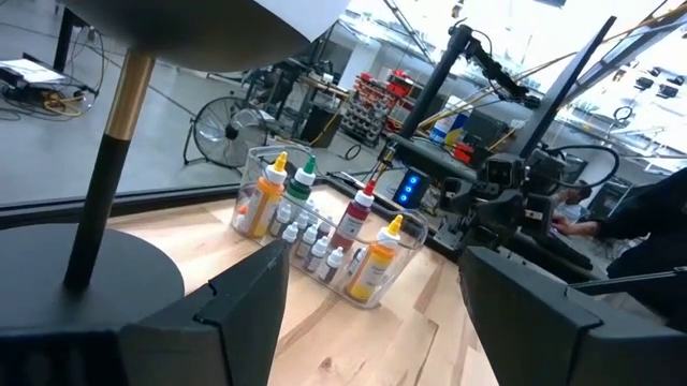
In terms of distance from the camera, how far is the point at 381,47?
3.544 meters

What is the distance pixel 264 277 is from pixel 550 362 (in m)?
0.061

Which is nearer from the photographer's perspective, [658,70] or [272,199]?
[272,199]

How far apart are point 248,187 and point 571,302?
394 mm

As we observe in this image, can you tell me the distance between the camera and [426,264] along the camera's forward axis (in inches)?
19.23

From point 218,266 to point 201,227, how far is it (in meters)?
0.063

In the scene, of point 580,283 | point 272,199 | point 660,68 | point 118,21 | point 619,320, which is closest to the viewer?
point 619,320

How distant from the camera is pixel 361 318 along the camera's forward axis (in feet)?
1.120

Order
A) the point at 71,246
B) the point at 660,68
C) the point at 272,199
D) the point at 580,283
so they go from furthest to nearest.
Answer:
1. the point at 660,68
2. the point at 580,283
3. the point at 272,199
4. the point at 71,246

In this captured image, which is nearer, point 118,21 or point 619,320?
point 619,320

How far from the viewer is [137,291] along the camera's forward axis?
250 millimetres

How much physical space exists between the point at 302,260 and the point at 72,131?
243.9 centimetres

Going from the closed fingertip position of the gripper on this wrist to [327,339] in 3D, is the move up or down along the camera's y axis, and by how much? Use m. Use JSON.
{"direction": "down", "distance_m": 0.106}

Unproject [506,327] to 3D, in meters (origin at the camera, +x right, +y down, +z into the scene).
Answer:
(0.037, 0.031, 0.081)

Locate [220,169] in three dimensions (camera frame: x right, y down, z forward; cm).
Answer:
(-90.2, -18.8, 248.7)

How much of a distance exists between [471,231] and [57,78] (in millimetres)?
3102

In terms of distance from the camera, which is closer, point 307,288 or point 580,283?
point 307,288

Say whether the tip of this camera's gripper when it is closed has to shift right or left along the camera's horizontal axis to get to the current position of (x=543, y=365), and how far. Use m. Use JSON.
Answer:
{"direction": "right", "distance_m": 0.029}

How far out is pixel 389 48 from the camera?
3.517 meters

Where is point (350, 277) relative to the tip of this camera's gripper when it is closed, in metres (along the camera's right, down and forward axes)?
(-0.006, 0.071, 0.276)

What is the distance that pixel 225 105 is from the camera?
9.075 ft

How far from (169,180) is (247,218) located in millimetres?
1939

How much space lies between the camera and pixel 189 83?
3.781m

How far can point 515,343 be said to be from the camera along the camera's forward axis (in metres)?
0.077

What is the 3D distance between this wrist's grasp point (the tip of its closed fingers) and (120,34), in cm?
19.4

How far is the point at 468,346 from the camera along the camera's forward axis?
363 mm

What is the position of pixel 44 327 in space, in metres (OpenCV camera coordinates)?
(-0.173, 0.075, 0.197)
